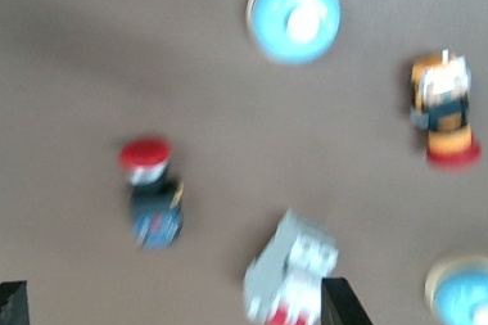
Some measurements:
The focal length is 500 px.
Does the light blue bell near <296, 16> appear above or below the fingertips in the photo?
Above.
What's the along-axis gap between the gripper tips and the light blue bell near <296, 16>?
0.161 metres.
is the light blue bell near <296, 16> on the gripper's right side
Yes.
